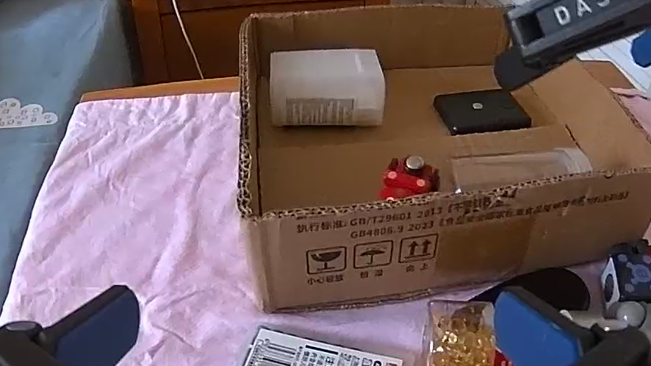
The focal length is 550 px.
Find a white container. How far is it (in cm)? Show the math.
Location: (328, 89)
Endpoints: (268, 88), (386, 88)
Span in pixels = 386 - 268 = 118 px
Real span ≈ 8.4 cm
Distance from the camera = focal length × real span / span in pixels = 550 × 8.4 / 118 = 39.2 cm
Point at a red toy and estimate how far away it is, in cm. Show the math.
Location: (408, 177)
Endpoints: (382, 181), (438, 174)
Span in pixels = √((438 - 382)² + (181 - 174)²) = 56 px
Real span ≈ 3.1 cm
Distance from the camera = focal length × real span / span in pixels = 550 × 3.1 / 56 = 30.4 cm
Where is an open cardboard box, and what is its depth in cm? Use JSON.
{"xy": [471, 249], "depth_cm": 28.2}
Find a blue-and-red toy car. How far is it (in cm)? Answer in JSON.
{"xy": [644, 273], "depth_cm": 27.5}
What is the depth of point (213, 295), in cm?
30.7
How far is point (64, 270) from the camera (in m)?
0.32
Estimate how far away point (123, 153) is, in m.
0.41
